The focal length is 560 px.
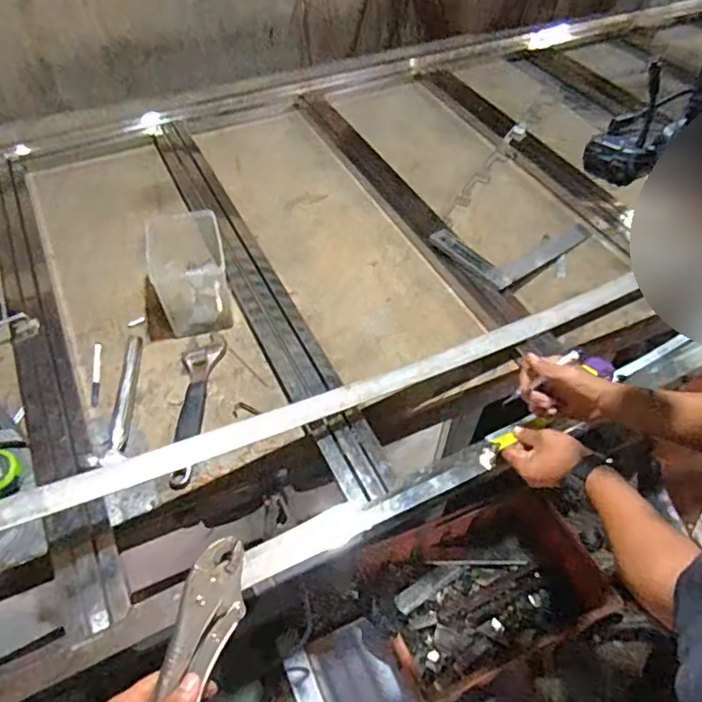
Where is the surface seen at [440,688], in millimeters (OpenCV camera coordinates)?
(216, 813, 1341)

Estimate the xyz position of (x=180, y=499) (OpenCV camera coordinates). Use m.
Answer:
(-0.257, 0.225, 0.842)

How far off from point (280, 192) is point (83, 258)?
46.4cm

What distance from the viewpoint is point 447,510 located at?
4.868 feet

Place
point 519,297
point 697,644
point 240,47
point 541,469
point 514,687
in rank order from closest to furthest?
point 697,644 < point 541,469 < point 519,297 < point 514,687 < point 240,47

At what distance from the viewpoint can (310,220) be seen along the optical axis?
49.22 inches

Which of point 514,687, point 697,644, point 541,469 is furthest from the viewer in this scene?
point 514,687

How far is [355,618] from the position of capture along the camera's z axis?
144.1 cm

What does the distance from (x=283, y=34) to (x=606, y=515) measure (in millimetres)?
2172

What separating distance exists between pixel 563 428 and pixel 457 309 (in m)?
0.317

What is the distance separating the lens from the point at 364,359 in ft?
3.259

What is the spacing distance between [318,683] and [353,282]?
3.212 feet

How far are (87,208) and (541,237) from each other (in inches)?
39.89

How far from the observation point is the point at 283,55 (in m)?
2.230

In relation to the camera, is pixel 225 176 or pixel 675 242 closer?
pixel 675 242

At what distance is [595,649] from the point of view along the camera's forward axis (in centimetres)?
139.5

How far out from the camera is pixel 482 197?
1273mm

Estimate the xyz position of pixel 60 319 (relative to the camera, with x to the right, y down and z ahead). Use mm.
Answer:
(-538, -58, 1028)

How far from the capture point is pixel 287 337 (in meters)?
0.979

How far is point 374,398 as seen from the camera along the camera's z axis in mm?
888

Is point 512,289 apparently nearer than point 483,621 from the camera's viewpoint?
Yes

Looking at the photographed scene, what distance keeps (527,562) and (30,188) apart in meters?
1.558

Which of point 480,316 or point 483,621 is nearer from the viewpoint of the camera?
point 480,316
